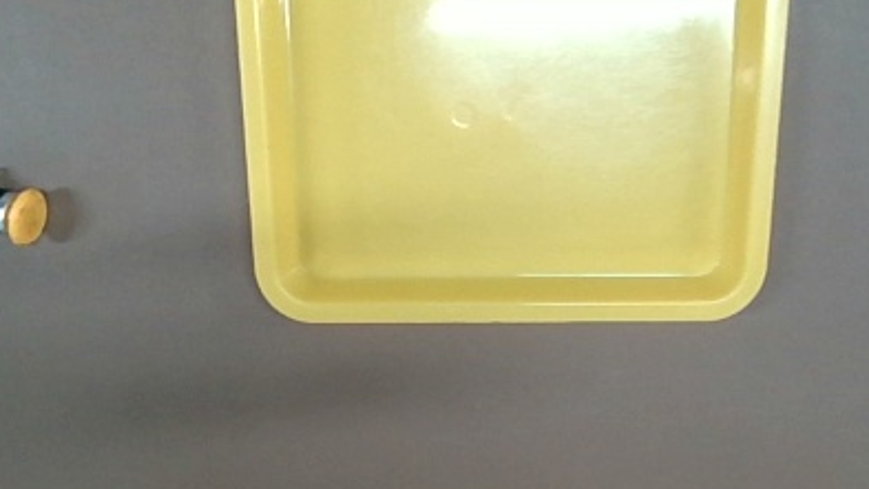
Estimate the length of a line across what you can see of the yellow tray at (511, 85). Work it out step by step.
Physical size ≈ 33.2 cm
Edges: (245, 104), (780, 101)
Size in the image = √((780 − 245)² + (104 − 101)²) = 535 px
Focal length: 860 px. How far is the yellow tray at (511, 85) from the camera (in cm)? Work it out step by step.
Distance from the camera = focal length × physical size / size in the image = 860 × 33.2 / 535 = 53.4 cm
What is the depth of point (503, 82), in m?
0.55
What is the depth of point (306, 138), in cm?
56.0
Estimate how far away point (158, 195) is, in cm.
57.1
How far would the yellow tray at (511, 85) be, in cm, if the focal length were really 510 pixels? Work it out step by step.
Distance from the camera = focal length × physical size / size in the image = 510 × 33.2 / 535 = 31.6 cm
